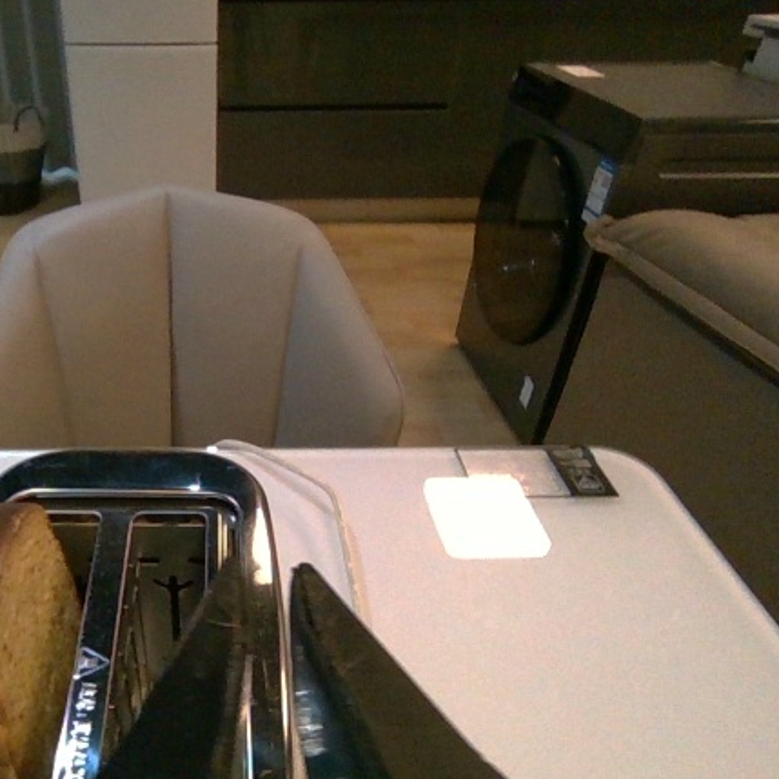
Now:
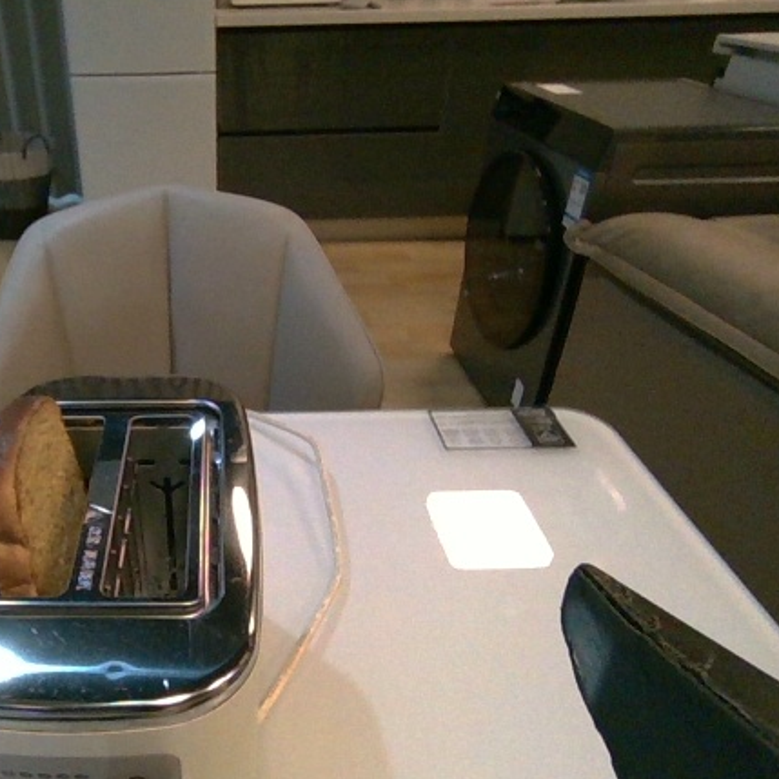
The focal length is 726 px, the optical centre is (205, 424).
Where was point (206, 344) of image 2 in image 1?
[210, 361]
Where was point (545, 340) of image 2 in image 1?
[558, 338]
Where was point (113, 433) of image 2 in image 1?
[112, 533]
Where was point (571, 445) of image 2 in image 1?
[614, 495]
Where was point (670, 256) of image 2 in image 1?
[700, 260]
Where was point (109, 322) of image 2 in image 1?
[105, 337]
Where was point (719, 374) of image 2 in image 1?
[749, 388]
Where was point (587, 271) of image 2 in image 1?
[607, 269]
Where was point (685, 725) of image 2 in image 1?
on the gripper
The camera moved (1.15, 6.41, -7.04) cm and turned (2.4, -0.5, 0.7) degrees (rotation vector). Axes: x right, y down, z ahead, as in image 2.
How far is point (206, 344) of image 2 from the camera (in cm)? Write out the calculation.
Same point in image 1: (210, 361)
Lens distortion: small
With the camera's turn undone = (210, 361) rotated by (-2.4, 0.5, -0.7) degrees = (216, 391)
Parallax in y = 391 - 344 = 47 px
Pixels from centre = 391 - 424 = -33 px
Depth = (focal length × move down - pixels from centre × move ahead) / parallax = (726 × 6.41 - (-33) × (-7.04)) / 47 = (4653.66 - 232.32) / 47 = 4421.34 / 47 = 94.1 cm
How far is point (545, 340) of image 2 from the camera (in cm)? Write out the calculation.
Same point in image 1: (558, 338)
Lens distortion: small
With the camera's turn undone = (558, 338) rotated by (-2.4, 0.5, -0.7) degrees = (563, 364)
Parallax in y = 364 - 340 = 24 px
Pixels from centre = 364 - 424 = -60 px
Depth = (focal length × move down - pixels from centre × move ahead) / parallax = (726 × 6.41 - (-60) × (-7.04)) / 24 = (4653.66 - 422.4) / 24 = 4231.26 / 24 = 176.3 cm
